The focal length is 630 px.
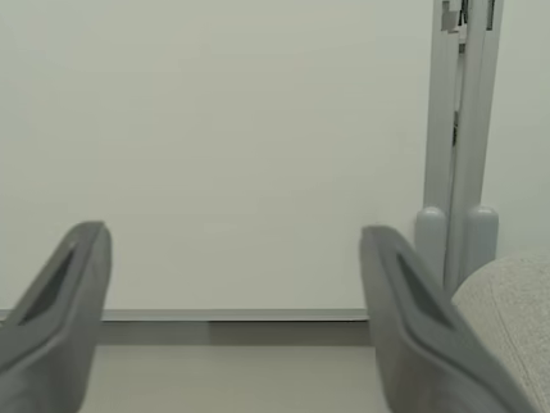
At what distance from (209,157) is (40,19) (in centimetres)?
27.5

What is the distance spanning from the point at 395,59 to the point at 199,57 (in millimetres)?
238

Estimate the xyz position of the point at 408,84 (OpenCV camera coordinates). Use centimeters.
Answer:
(16.0, -14.9, 78.4)

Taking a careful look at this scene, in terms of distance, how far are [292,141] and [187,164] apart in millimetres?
142

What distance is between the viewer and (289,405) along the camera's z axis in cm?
84.4

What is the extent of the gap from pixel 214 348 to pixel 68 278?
2.919 ft

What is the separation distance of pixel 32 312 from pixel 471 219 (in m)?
0.803

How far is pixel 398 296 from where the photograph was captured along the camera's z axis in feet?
0.308

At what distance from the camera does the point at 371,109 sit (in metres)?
0.796

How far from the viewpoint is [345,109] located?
2.618 feet

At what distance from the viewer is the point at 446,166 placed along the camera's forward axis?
82.5 cm

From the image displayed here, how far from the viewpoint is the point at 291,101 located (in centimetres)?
79.5

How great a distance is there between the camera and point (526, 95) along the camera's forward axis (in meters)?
0.782

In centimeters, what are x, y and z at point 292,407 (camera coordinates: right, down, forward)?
(2.2, 26.4, 84.0)

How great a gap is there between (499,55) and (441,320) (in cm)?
74.1

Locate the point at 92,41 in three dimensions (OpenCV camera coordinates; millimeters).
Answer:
(-229, -207, 766)

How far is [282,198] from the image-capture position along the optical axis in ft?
2.779

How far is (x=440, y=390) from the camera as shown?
3.16 inches
